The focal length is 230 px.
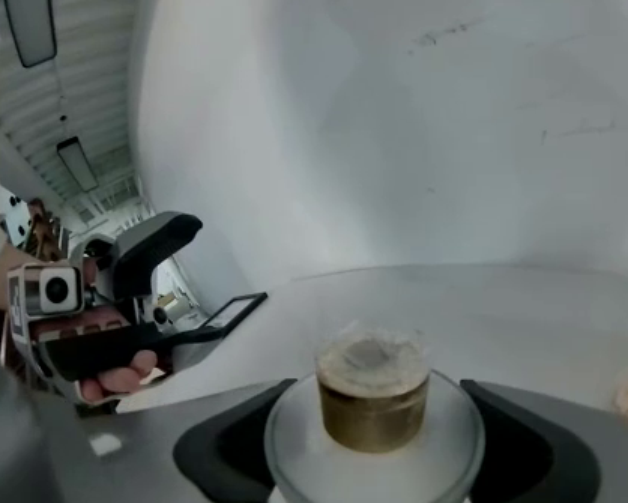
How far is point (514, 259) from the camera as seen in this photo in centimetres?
22.1

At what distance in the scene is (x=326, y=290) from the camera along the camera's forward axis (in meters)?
0.44

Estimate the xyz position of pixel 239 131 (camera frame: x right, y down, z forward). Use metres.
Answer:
(-0.204, -0.311, 0.576)

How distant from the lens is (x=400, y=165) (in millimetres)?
300

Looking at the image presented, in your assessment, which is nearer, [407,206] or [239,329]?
[407,206]

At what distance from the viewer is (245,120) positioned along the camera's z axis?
537mm

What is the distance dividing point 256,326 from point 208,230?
3.041 feet

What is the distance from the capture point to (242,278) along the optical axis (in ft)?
3.74

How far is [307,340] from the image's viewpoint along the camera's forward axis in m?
0.32

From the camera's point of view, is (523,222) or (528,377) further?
(523,222)

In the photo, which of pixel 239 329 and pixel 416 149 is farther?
pixel 239 329

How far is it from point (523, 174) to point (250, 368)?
1.464ft

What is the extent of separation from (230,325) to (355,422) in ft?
1.57

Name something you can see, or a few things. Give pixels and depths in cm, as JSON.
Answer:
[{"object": "small bottle", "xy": [376, 398], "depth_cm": 6.5}]

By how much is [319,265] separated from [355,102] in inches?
14.54

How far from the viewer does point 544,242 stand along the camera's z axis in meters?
0.18

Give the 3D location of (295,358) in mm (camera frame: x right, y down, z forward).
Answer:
(-30, 142, 293)

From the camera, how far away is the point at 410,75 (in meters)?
0.23
